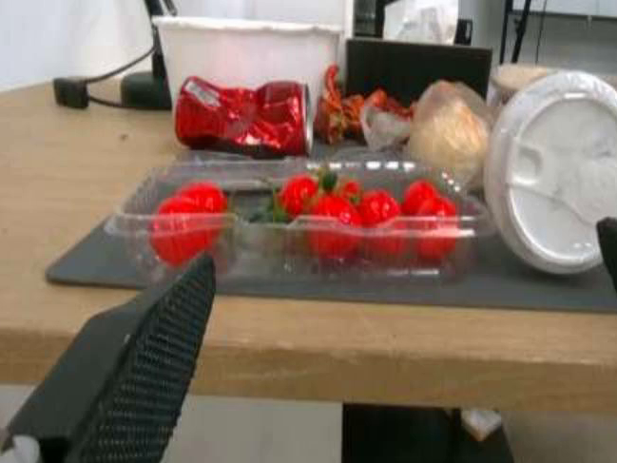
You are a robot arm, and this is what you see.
Prompt: Depth to the spot at pixel [237, 11], please. Measure in cm. No need to be exact.
Response: 79 cm

Prompt: depth of the spot at pixel [24, 31]
Measure in cm. No need to be exact.
Response: 84 cm

Prompt: please estimate depth for the spot at pixel [451, 67]
Measure in cm. No need to be exact.
Response: 67 cm

Prompt: Where along the depth axis is the spot at pixel [440, 440], counting from the camera, in cm? No need to be exact.
Response: 111 cm

Prompt: distance camera the spot at pixel [455, 361]
Measure in cm. No need to be exact.
Response: 19 cm

Prompt: So which is further, the spot at pixel [176, 56] or the spot at pixel [139, 202]?
Response: the spot at pixel [176, 56]

Prompt: Estimate the real-world distance between the spot at pixel [455, 361] and the spot at pixel [451, 67]. Measure in cm. No need to be exact.
Response: 55 cm

